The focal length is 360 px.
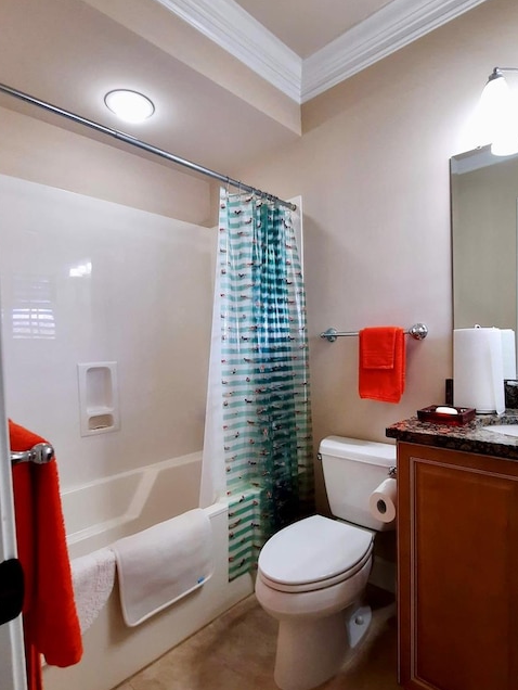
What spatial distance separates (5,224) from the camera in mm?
1799

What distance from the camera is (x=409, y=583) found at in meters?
1.10

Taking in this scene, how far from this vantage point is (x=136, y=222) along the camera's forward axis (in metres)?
2.27

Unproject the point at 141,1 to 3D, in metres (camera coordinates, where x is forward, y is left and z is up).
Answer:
(1.41, 0.43, 1.27)

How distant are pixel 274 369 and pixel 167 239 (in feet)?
3.85

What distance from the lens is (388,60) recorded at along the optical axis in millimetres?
1668

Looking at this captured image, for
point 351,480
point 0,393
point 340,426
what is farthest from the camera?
point 340,426

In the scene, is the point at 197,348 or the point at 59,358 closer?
the point at 59,358

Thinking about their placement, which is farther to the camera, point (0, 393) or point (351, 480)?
point (351, 480)

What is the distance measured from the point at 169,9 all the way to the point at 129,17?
0.64 ft

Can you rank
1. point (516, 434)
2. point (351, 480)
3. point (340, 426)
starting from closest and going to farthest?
point (516, 434) < point (351, 480) < point (340, 426)

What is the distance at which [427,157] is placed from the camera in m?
1.55

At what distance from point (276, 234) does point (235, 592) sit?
178 cm

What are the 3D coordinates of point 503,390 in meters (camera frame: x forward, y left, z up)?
(1.28, -0.90, -0.17)

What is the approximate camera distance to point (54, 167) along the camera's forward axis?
6.58 ft

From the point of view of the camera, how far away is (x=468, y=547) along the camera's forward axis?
0.98m

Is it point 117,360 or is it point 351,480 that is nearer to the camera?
point 351,480

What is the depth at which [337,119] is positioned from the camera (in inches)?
73.3

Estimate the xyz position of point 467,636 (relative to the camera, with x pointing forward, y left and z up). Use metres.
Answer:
(0.99, -0.60, -0.84)

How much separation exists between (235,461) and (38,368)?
1103 millimetres

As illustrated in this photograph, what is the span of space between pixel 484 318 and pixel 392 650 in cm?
139

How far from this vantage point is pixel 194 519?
1556 mm

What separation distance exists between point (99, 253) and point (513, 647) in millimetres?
2382
